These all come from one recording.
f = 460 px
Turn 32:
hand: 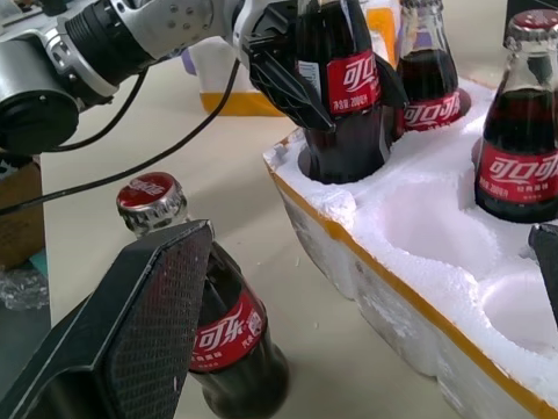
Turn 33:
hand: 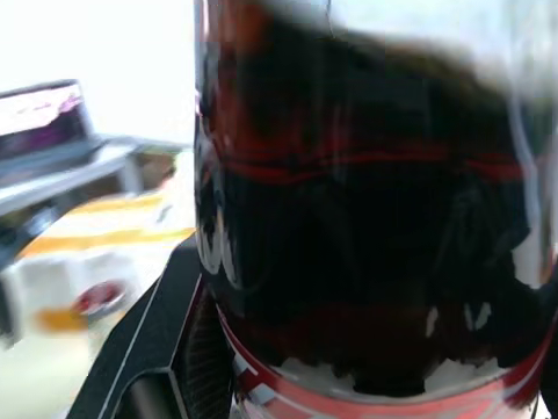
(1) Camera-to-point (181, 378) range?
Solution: 58 mm
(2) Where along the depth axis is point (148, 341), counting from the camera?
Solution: 60 mm
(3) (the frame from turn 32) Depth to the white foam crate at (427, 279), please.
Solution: 221 mm
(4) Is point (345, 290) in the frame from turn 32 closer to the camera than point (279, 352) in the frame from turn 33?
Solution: No
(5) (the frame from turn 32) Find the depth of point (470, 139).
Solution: 303 mm
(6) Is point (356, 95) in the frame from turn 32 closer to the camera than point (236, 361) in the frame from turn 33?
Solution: No
